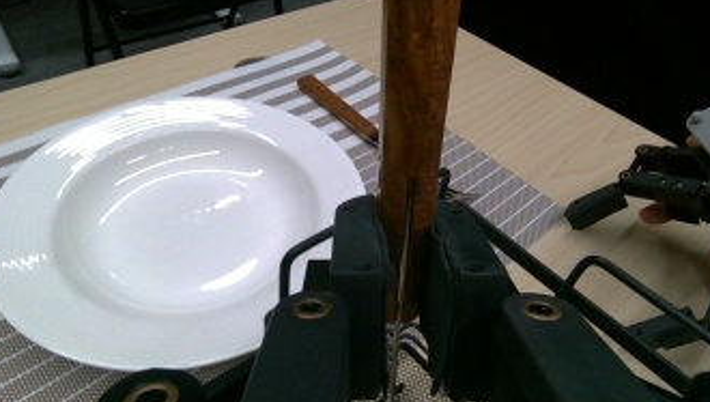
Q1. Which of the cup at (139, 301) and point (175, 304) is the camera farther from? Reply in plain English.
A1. I don't see the cup anywhere in the frame.

